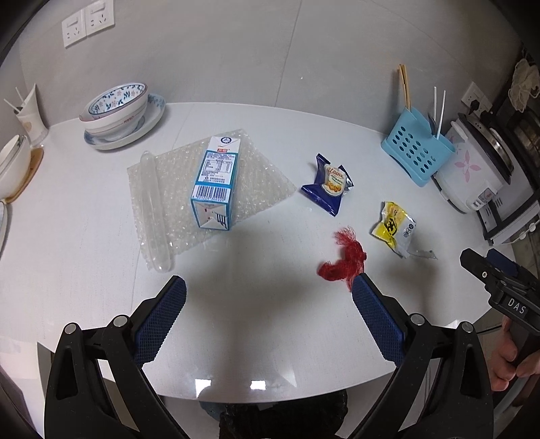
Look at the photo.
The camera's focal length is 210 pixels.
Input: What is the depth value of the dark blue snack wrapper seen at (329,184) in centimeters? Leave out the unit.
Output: 29.4
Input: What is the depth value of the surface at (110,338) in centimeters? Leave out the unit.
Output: 5.1
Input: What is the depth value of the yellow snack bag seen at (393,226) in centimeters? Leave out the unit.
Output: 30.4
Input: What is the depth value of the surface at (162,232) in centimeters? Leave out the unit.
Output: 25.3
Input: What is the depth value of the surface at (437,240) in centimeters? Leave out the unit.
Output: 33.7
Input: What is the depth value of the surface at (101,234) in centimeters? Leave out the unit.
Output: 23.2
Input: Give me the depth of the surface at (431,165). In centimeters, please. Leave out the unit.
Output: 35.7
